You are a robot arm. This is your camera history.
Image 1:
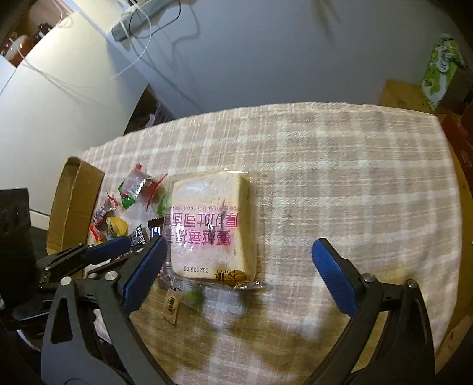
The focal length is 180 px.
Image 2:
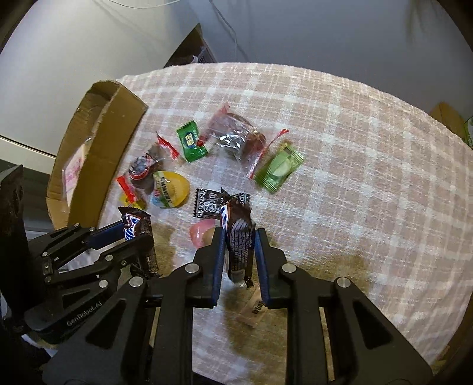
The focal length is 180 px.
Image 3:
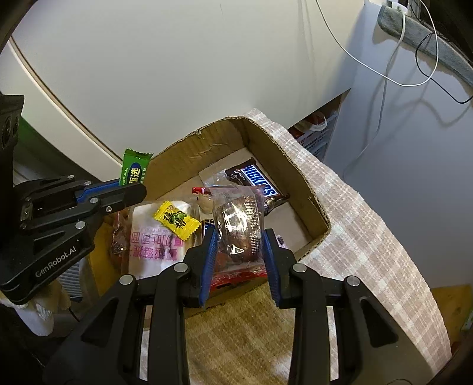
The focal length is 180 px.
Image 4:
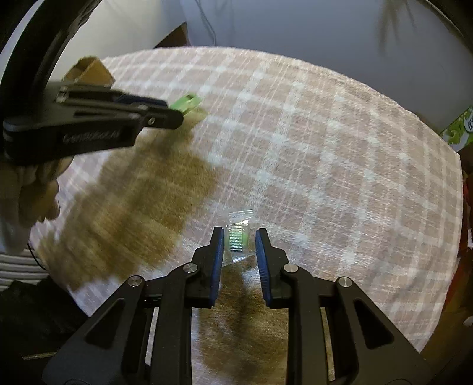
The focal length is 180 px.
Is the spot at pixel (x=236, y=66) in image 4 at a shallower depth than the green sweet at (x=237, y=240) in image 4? No.
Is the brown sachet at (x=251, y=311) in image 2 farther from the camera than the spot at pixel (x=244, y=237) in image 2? Yes.
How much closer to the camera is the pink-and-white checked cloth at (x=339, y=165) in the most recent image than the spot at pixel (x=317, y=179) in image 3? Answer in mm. 68 mm.
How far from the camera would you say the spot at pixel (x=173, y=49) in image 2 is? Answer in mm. Approx. 444 mm.
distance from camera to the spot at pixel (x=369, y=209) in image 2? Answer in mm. Approx. 136 mm.
